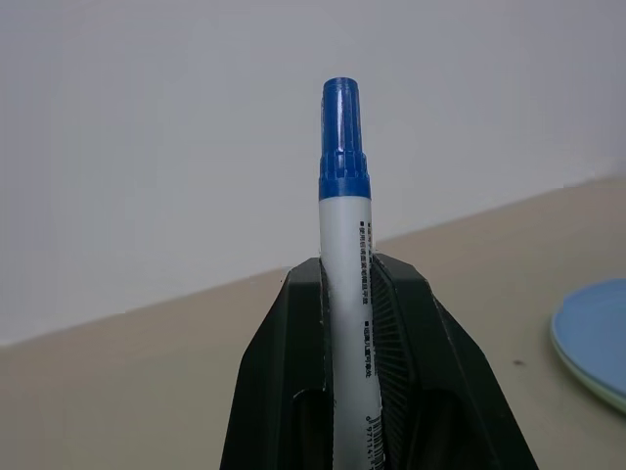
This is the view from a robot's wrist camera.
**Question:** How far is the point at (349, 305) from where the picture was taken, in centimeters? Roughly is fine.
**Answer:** 9

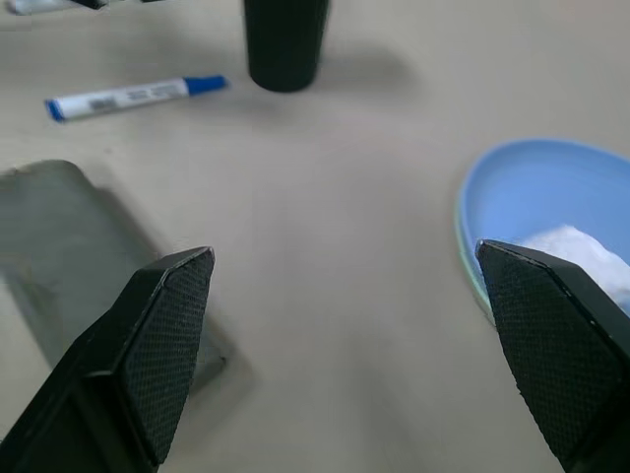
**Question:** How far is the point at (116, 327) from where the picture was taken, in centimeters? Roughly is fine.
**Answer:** 6

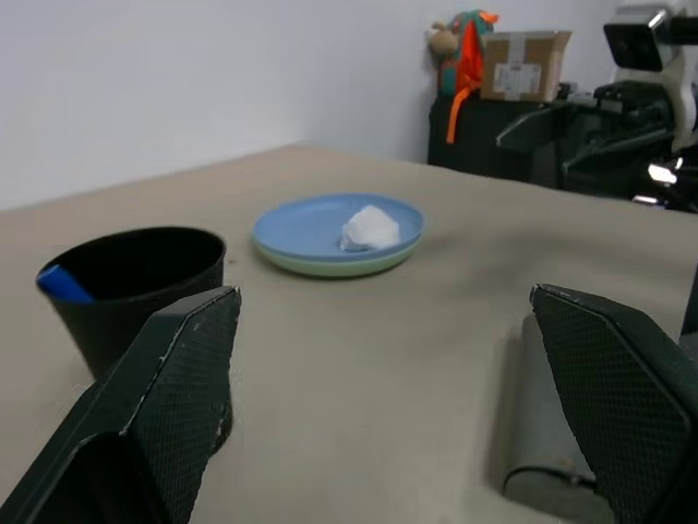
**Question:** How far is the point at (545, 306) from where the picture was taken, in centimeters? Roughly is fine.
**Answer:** 10

